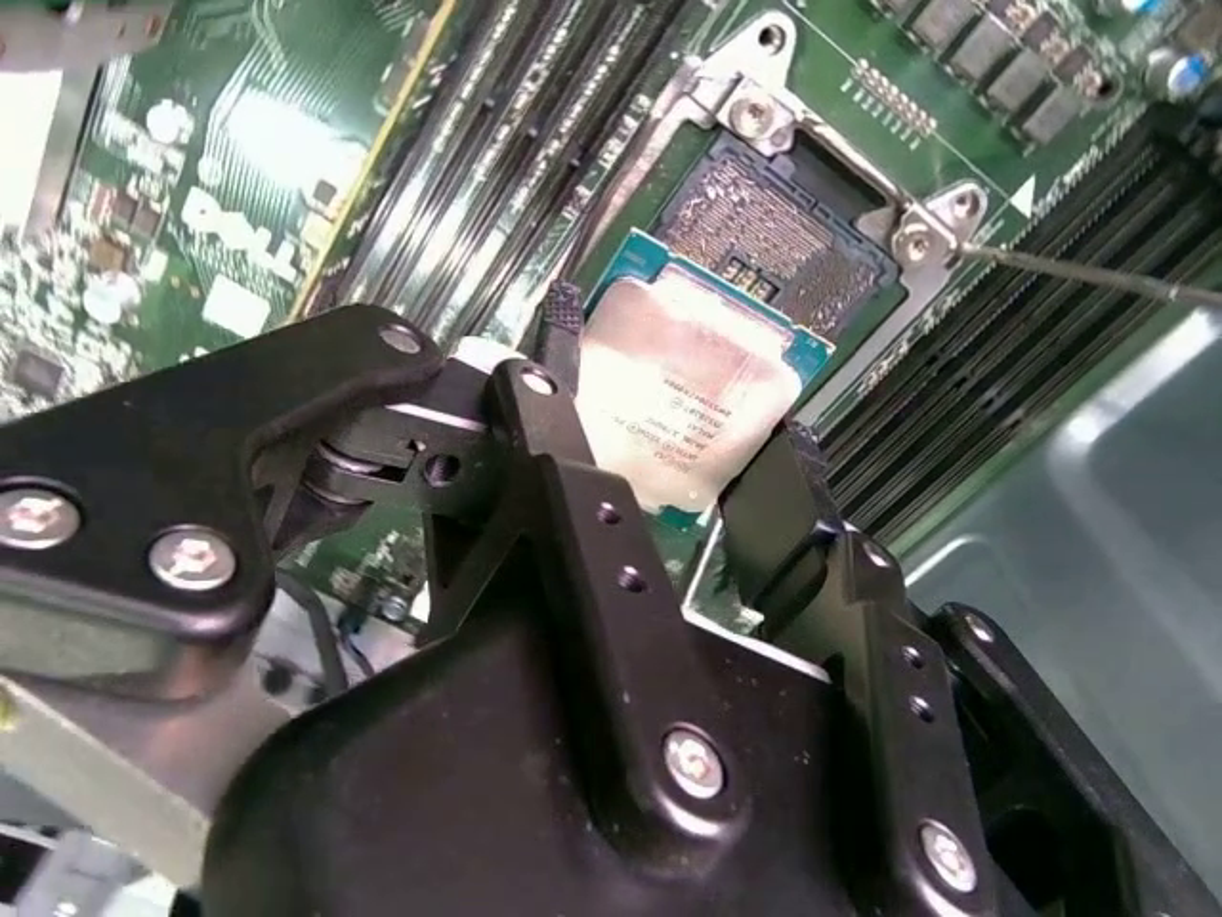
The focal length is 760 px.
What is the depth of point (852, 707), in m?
0.085
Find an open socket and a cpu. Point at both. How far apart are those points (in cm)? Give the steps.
Open socket: at (774, 218), depth ≈ 16.2 cm
Cpu: at (705, 383), depth ≈ 14.3 cm
Difference in the image plane ≈ 4.1 cm
Depth difference = 16.2 - 14.3 = 1.9 cm
Total distance = √(difference in the image plane² + depth difference²) = √(4.1² + 1.9²) = 4.5 cm
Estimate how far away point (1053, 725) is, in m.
0.097
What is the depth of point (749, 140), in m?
0.154
